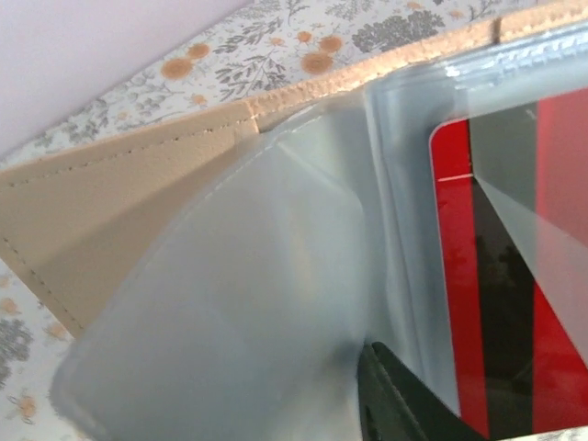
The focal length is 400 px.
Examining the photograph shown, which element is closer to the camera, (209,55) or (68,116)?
(68,116)

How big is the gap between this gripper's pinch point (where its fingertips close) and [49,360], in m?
0.337

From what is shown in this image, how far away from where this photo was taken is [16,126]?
44.8 cm

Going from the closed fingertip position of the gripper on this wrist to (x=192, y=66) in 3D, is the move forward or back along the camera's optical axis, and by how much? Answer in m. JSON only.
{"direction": "forward", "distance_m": 0.416}

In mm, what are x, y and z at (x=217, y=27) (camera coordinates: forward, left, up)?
(548, 107, 269)

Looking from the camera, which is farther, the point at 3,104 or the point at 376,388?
the point at 3,104

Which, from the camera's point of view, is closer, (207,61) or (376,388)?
(376,388)

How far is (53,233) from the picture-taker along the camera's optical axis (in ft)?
0.272

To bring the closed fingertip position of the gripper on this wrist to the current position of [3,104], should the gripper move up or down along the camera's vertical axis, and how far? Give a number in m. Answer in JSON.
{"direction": "up", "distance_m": 0.160}

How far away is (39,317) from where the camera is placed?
1.178ft

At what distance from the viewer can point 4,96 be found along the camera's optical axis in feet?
1.376

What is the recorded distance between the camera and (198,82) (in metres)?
0.497

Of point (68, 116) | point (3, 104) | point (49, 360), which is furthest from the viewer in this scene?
point (68, 116)

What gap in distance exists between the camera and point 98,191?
0.079 metres

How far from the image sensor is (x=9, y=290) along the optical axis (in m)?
0.373

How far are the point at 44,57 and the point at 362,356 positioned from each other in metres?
0.486

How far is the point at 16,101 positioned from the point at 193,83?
196mm

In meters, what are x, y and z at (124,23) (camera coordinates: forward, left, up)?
(0.464, 0.200, 0.233)

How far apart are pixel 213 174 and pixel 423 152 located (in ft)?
0.132

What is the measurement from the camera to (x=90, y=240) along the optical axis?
0.275ft

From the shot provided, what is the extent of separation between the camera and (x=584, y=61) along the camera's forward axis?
6.5 cm

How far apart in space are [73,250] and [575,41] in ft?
0.336

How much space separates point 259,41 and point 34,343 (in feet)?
1.422

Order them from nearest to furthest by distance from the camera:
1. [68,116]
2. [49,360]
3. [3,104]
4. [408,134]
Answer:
[408,134] < [49,360] < [3,104] < [68,116]

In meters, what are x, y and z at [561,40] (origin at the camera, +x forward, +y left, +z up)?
(0.065, -0.044, 0.030)

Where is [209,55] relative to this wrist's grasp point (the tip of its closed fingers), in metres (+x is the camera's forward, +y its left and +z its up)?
(0.425, 0.112, 0.251)
